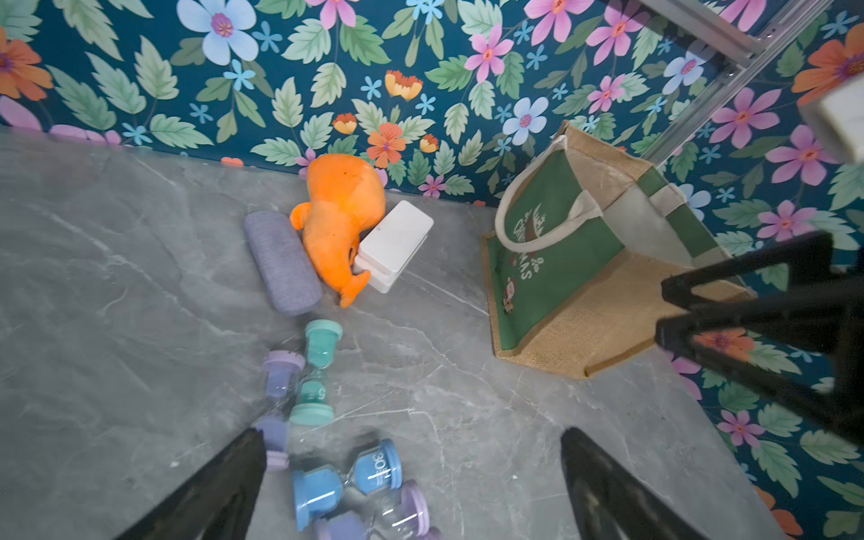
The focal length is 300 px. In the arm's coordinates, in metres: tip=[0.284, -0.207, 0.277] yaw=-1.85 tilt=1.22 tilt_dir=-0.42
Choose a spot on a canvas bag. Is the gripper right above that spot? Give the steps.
Canvas bag: at (604, 322)
Where the gripper would land: (320, 516)
Gap right in the image ≈ 0.291 m
Gap up in the image ≈ 0.175 m
Image right, in the arm's axes = (cos(yaw), sin(yaw)) = (cos(-1.85), sin(-1.85)) = (-0.276, -0.961)
Image up, in the arm's axes = (-sin(yaw), cos(yaw)) = (0.961, -0.276)
Move = gap right × image right + gap up × image up = 0.291 × (-0.276, -0.961) + 0.175 × (0.961, -0.276) = (0.088, -0.328) m
Target = tip + move = (0.284, -0.207) + (0.088, -0.328) = (0.372, -0.535) m
Distance to move = √(0.088² + (-0.328)²) = 0.340 m
Lined up (within 0.02 m)? 0.340 ≥ 0.02, so no
